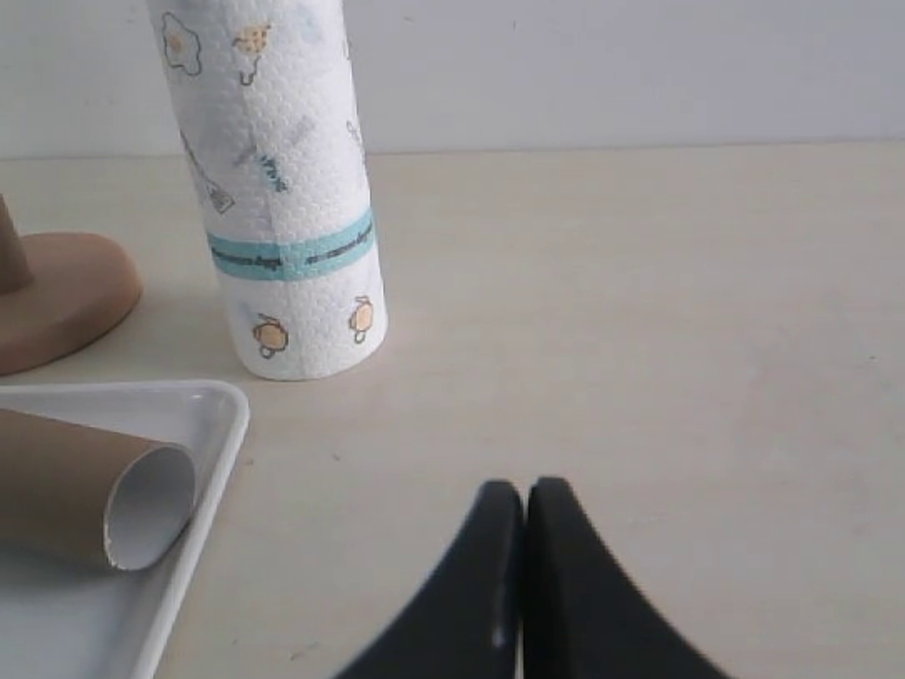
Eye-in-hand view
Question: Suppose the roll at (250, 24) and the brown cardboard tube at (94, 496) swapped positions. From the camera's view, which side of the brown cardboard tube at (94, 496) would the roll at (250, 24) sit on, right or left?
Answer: left

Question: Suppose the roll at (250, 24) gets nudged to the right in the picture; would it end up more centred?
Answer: yes

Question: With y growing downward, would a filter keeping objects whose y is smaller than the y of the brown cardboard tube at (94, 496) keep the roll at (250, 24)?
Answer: yes

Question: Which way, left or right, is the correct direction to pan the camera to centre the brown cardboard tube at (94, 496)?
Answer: left

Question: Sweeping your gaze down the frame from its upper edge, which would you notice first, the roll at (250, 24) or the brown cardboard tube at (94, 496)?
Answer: the roll

